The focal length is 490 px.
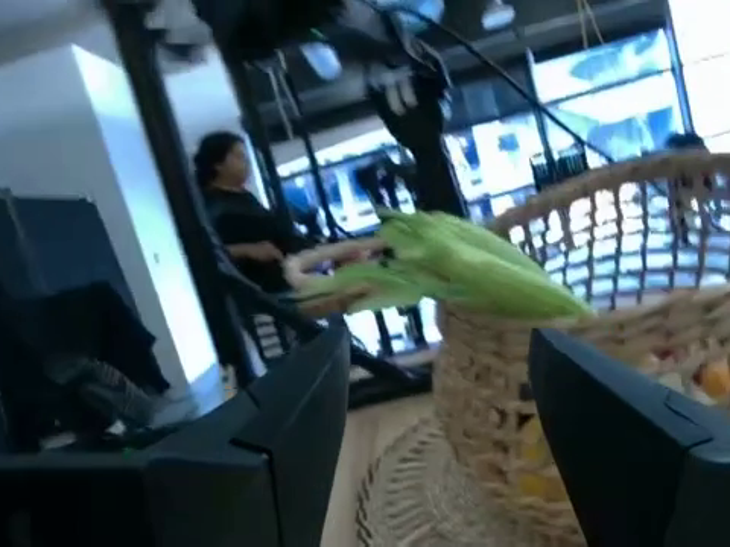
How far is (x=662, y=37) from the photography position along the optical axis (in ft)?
12.288

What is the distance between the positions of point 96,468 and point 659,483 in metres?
0.064

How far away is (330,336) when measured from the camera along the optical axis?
0.101 meters

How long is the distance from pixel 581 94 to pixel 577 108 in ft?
0.374

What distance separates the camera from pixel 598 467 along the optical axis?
76mm

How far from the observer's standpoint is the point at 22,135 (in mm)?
3579

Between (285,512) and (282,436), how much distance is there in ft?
0.037

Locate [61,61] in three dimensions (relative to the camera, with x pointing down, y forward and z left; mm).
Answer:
(-1412, 3456, 2009)

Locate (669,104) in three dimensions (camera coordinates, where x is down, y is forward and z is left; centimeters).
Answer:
(-137.9, 379.7, -247.5)

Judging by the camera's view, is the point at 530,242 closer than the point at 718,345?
No

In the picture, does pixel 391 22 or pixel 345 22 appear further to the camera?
pixel 391 22

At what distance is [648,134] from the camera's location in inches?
151.80

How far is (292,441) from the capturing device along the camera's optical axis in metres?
0.067

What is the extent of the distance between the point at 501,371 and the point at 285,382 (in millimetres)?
172

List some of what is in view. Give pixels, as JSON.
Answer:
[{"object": "person", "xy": [233, 198]}]

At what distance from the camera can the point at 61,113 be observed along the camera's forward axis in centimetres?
350.3

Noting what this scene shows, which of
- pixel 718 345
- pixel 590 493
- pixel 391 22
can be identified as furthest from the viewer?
pixel 391 22

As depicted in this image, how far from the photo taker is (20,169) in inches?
142.22
